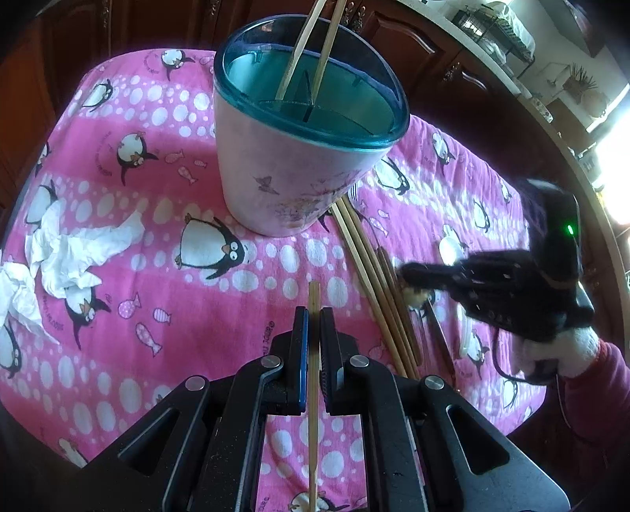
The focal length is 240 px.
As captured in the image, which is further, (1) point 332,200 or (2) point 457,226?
(2) point 457,226

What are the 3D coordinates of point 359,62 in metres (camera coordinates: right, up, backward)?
(0.035, 0.144, -0.134)

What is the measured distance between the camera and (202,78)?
0.657ft

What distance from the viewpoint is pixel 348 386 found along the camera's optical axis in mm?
73

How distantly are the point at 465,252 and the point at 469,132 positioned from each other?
3.272ft

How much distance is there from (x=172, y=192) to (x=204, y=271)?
7.7 centimetres

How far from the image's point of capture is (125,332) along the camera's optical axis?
0.399 feet

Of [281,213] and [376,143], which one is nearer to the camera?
[376,143]

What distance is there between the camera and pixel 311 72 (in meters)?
0.141

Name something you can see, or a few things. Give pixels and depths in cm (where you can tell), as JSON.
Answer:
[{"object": "floral utensil holder", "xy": [291, 177], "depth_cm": 11.9}, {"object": "pink penguin-print cloth", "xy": [165, 166], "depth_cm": 17.9}, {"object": "single wooden chopstick", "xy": [314, 294]}]

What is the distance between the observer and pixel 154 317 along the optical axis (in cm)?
13.4

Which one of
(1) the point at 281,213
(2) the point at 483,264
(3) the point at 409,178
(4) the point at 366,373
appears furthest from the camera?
(3) the point at 409,178

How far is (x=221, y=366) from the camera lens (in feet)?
0.458

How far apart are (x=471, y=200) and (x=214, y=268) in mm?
373

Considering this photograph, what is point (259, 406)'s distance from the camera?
60 millimetres

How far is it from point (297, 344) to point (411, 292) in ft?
0.534

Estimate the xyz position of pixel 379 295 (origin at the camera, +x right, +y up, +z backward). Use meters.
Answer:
(0.058, -0.032, -0.201)

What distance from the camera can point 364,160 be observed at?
0.114 metres
